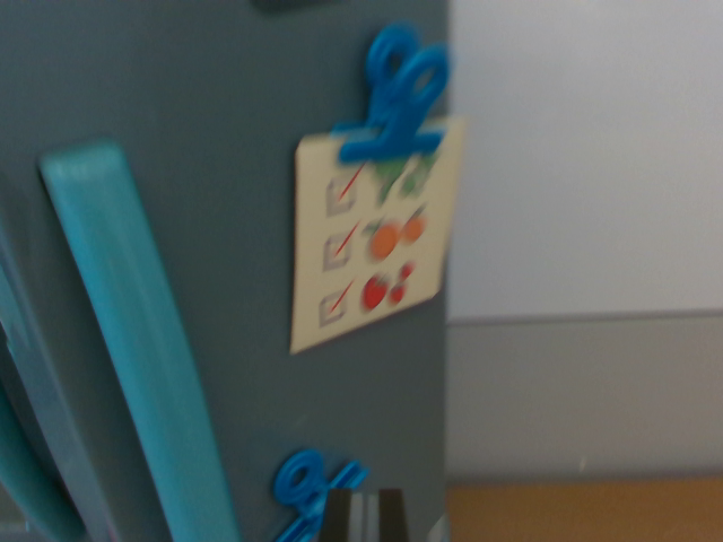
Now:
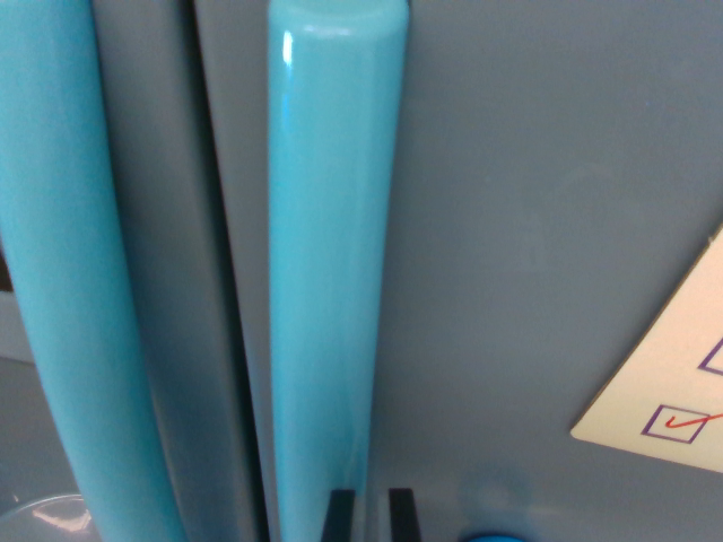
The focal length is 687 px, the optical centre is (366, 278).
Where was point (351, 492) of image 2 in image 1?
on the gripper
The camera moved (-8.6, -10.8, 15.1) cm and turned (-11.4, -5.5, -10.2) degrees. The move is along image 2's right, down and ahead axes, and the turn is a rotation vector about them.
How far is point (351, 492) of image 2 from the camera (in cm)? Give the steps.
Match in image 1: it moves with the camera, so can't triangulate
Depth by eye ≈ 14.5 cm
